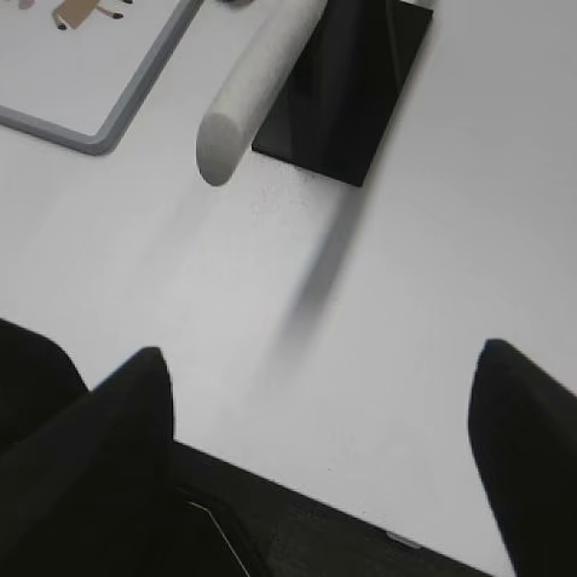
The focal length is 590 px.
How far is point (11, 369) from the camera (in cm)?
33.3
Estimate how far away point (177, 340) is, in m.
0.34
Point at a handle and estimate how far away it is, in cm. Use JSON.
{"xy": [240, 108], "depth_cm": 21.6}
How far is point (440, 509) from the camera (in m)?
0.31
